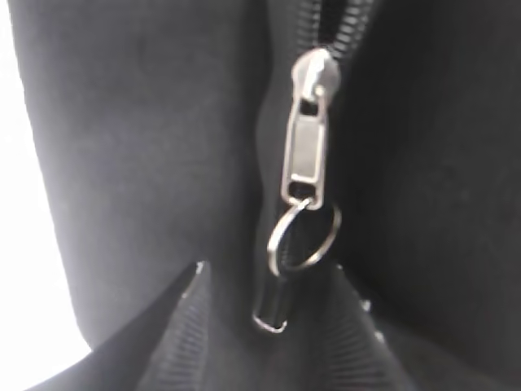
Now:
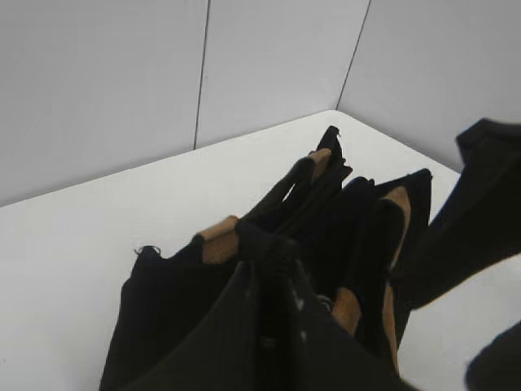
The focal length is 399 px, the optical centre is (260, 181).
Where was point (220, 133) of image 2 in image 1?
out of view
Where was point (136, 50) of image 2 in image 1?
out of view
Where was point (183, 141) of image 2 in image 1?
out of view
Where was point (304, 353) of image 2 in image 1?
on the gripper
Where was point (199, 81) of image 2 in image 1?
out of view
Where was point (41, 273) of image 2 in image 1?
out of view
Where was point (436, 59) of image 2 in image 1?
out of view
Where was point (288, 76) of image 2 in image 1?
out of view
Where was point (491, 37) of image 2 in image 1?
out of view
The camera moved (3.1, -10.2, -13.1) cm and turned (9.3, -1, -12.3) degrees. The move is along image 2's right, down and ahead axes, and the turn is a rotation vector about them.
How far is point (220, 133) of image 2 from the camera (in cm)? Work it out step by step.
Same point in image 1: out of view, so can't triangulate
Depth by eye: about 69.2 cm
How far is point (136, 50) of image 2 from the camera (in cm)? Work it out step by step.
Same point in image 1: out of view, so can't triangulate
Depth by eye: about 49.1 cm
